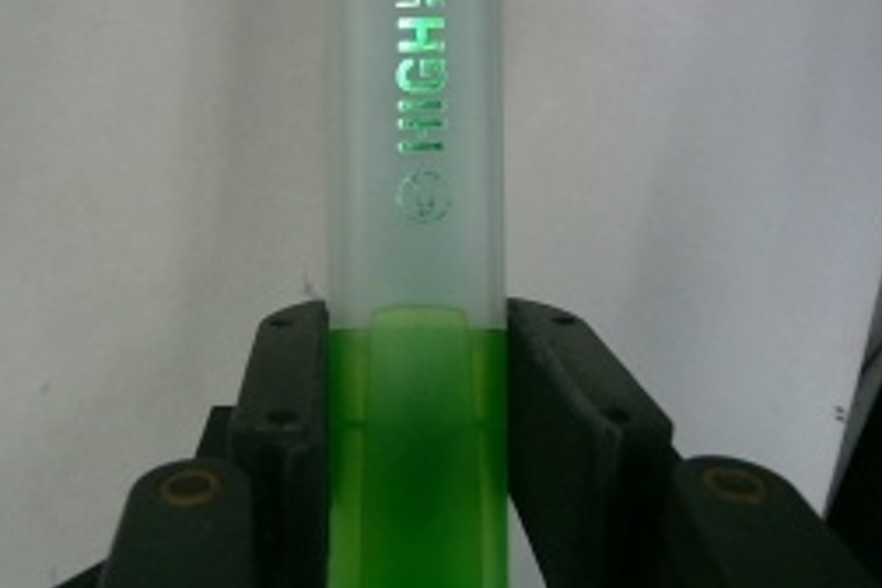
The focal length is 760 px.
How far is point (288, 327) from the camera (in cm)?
9.3
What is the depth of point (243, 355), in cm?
13.4
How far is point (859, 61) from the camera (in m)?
0.164
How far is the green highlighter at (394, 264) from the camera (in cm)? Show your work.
Real span ≈ 1.9 cm
Edge pixels: (334, 264), (502, 264)
Apparent span = 502 - 334 = 168 px
Distance = focal length × real span / apparent span = 760 × 1.9 / 168 = 8.6 cm
